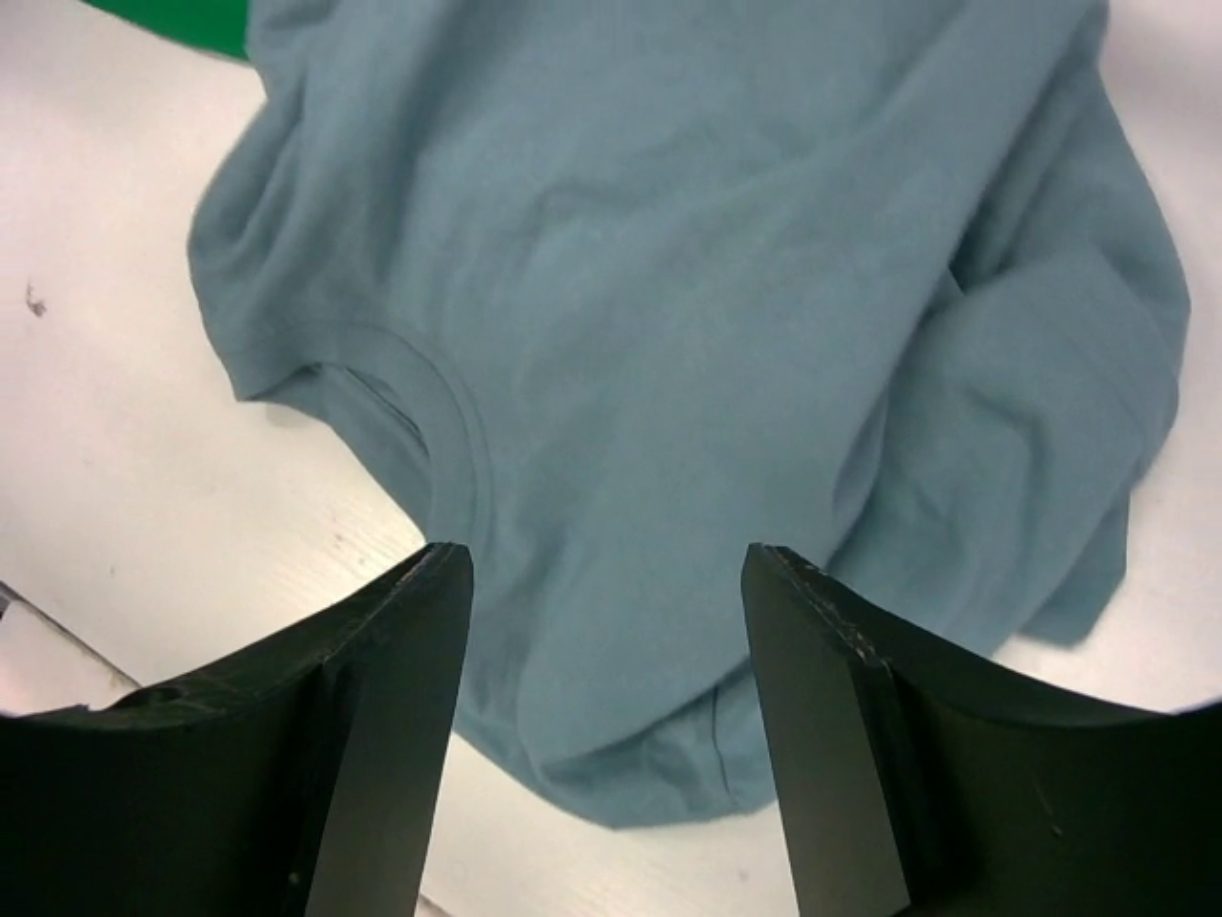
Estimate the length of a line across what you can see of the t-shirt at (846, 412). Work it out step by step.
True span ≈ 33.6 cm
Opposite edges: (310, 412), (1173, 412)
Apparent span = 1173 - 310 = 863 px
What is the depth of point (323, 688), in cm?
7.9
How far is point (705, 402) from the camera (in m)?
0.245
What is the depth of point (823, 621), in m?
0.098
